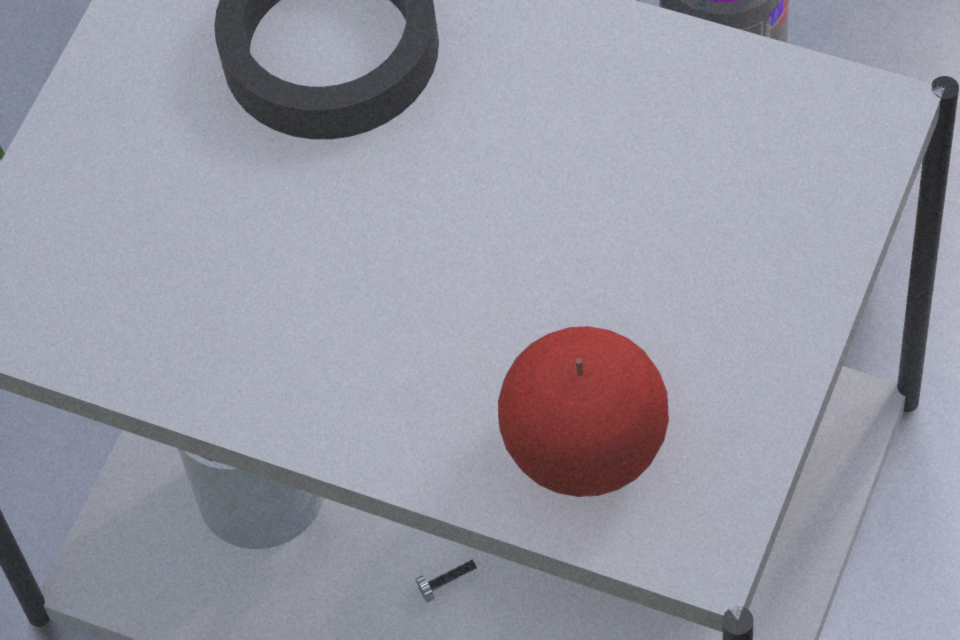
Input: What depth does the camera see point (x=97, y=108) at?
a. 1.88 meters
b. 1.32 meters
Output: b
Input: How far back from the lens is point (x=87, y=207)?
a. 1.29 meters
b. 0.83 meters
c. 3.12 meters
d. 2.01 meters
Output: a
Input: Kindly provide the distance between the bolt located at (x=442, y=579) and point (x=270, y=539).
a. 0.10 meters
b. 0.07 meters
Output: a
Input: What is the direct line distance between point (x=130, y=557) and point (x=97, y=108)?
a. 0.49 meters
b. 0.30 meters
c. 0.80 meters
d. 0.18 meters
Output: b
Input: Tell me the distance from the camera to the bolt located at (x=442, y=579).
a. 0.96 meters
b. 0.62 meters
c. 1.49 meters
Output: c
